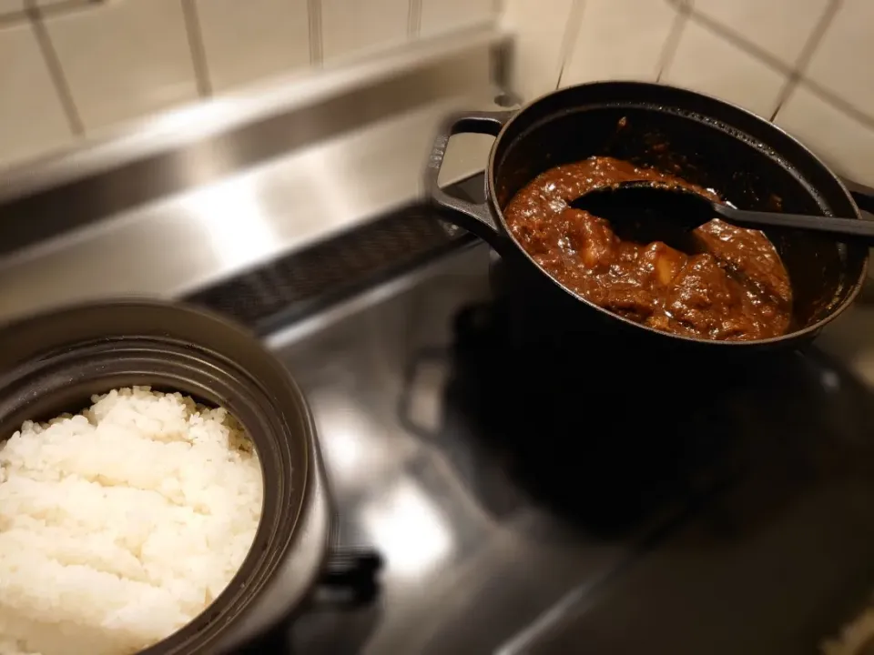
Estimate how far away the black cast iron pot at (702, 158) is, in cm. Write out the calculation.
Edge pixels: (427, 157), (865, 267)
Real size ≈ 39.8 cm
Size in the image = sqrt((865 - 427)^2 + (267 - 157)^2) = 452 px
Focal length ≈ 710 px
Distance = focal length * real size / size in the image = 710 * 39.8 / 452 = 62.5 cm
